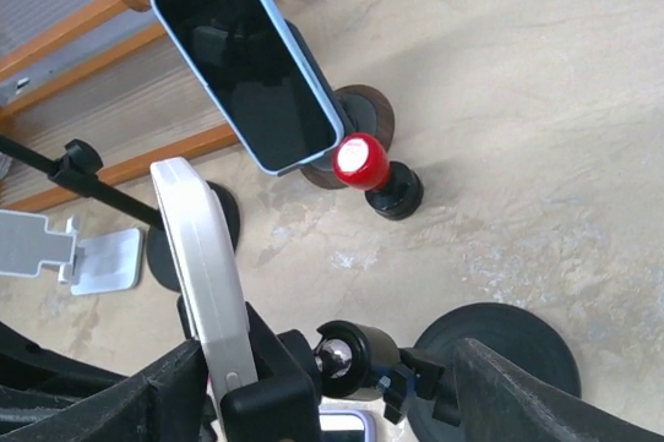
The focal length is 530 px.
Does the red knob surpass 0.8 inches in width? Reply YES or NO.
YES
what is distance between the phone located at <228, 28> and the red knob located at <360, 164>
Around 5.0 inches, point to point.
